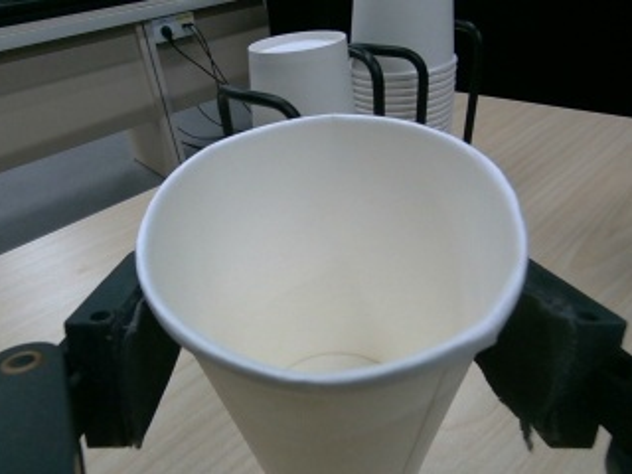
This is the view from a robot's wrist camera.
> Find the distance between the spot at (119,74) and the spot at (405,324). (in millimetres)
1680
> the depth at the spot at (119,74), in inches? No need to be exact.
59
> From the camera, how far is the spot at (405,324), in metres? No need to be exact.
0.12
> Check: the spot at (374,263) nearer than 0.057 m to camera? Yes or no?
No.
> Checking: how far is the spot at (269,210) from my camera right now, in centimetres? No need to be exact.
10
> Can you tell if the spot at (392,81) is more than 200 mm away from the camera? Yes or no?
Yes.
